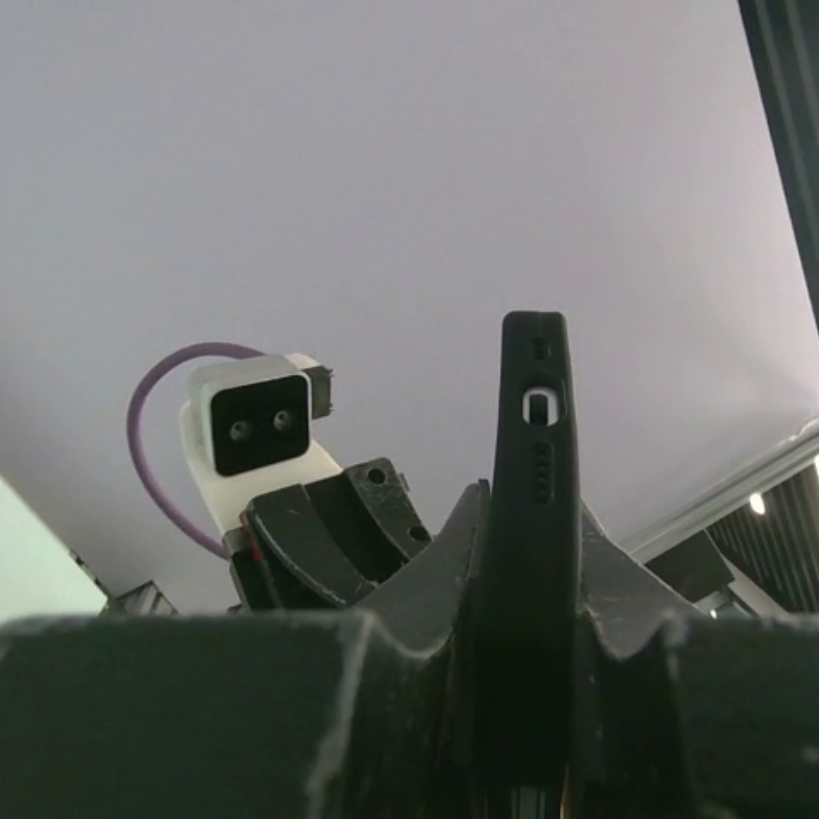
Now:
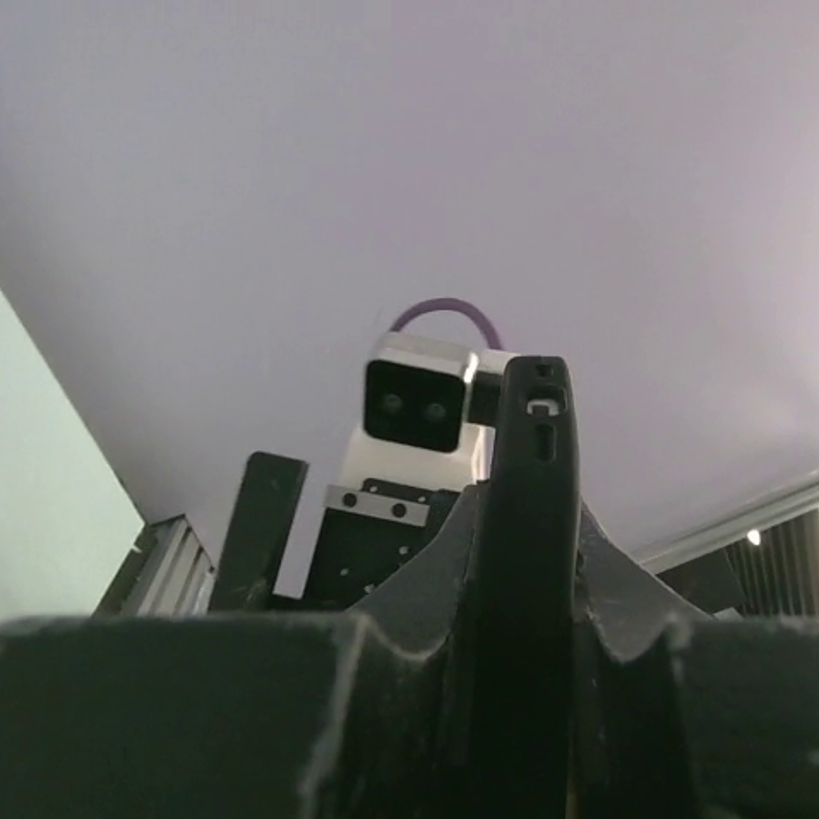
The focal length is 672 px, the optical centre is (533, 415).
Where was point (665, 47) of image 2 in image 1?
[561, 45]
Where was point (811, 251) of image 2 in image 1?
[742, 225]
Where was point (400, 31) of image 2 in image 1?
[290, 68]
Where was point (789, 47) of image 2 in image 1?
[686, 27]
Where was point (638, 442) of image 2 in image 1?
[600, 440]
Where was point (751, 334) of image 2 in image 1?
[696, 317]
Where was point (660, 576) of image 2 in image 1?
[651, 568]
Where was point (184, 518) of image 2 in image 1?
[152, 584]
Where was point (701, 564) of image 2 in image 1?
[685, 551]
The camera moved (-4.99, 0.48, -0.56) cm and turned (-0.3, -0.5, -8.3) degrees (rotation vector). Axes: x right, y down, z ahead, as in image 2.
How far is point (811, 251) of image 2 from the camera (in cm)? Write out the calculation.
Same point in image 1: (742, 225)
Lens distortion: small
Without the rotation = (742, 225) rotated by (0.3, 0.5, 8.3) degrees = (774, 253)
Disparity in x = 774 - 811 = -37 px
Pixels from centre = 774 - 533 = 241 px
Depth = (focal length × move right - pixels from centre × move ahead) / disparity = (672 × (-4.99) - 241 × (-0.56)) / (-37) = (-3353.28 - (-134.96)) / (-37) = -3218.32 / (-37) = 87.0 cm
